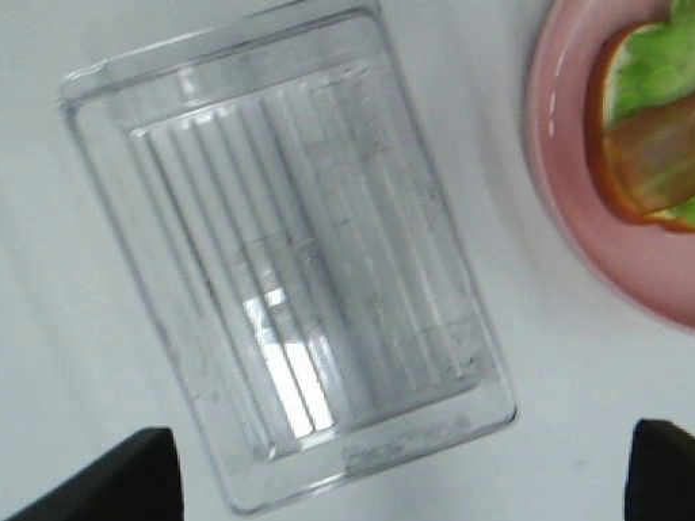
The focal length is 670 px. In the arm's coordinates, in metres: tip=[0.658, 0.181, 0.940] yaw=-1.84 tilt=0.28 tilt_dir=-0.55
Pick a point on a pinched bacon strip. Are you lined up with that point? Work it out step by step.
Pinched bacon strip: pixel (671, 152)
Spot straight below the gripper: (360, 319)
Offset right in the picture ≈ 0.135 m
Offset up in the picture ≈ 0.081 m
Picture right, in the arm's axes = (cos(yaw), sin(yaw)) = (cos(-1.84), sin(-1.84)) = (-0.266, -0.964)
Picture up, in the arm's axes = (-sin(yaw), cos(yaw)) = (0.964, -0.266)
Move = offset right · picture right + offset up · picture up = 0.135 · (-0.266, -0.964) + 0.081 · (0.964, -0.266) = (0.042, -0.152) m
Target = tip + move = (0.658, 0.181) + (0.042, -0.152) = (0.700, 0.029) m
Distance to move = √(0.042² + (-0.152)²) = 0.158 m
Lined up (within 0.02 m)? 0.158 ≥ 0.02, so no
